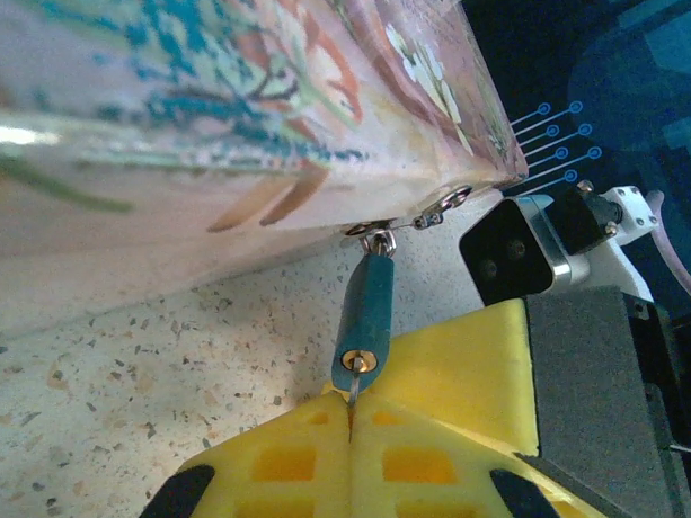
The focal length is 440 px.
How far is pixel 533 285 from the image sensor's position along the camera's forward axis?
17.2cm

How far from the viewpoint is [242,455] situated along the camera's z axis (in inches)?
2.62

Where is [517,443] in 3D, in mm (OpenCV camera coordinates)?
(34, 36, 85)

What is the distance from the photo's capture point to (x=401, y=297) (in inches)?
9.78

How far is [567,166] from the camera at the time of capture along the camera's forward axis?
2.109 ft

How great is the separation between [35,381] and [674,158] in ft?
2.338

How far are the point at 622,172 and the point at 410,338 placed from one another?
0.636 m

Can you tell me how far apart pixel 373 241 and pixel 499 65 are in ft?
2.288

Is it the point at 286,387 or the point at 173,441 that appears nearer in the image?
the point at 173,441

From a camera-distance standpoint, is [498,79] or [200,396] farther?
[498,79]

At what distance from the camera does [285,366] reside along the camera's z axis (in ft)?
0.506

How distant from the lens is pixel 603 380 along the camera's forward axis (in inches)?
3.88

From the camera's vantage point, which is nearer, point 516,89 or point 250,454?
point 250,454

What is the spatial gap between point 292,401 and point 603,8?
728 mm

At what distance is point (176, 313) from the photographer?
12.5 cm

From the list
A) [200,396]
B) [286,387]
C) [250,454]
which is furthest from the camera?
[286,387]

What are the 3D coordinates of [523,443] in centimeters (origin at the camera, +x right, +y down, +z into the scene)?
(3.5, 3.6, 8.5)

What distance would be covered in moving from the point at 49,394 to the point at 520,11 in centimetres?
79.3

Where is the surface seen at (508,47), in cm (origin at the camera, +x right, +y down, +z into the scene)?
(25.8, -33.4, 68.8)

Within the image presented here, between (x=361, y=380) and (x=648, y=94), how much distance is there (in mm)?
685

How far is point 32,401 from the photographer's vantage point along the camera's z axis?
0.294ft

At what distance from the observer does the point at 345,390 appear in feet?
0.328

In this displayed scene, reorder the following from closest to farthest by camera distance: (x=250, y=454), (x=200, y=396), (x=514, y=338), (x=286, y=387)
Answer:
(x=250, y=454) → (x=514, y=338) → (x=200, y=396) → (x=286, y=387)
